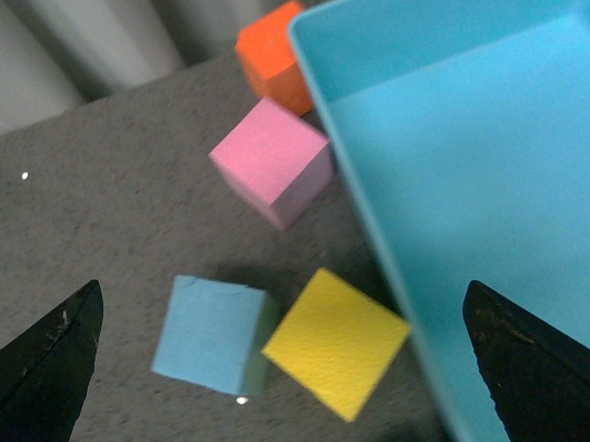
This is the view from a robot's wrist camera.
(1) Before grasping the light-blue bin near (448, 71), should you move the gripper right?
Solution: Yes.
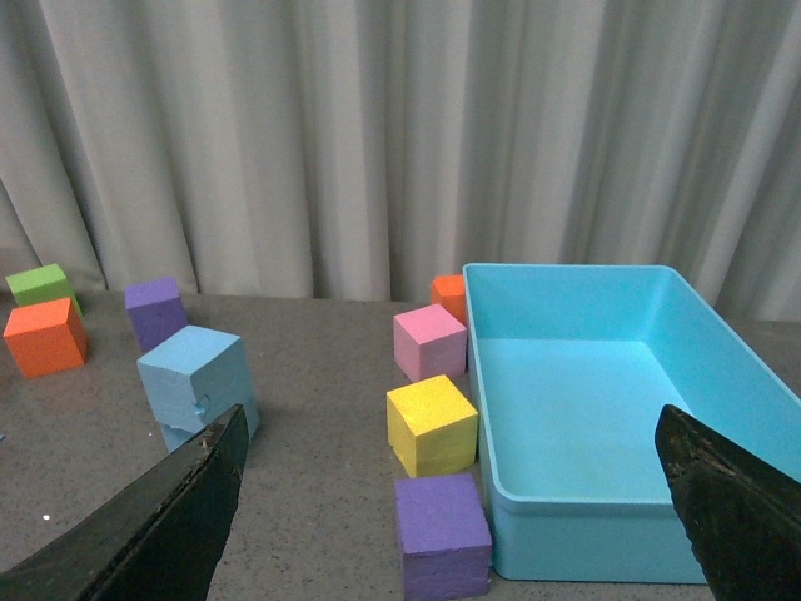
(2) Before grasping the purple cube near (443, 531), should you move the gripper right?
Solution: Yes.
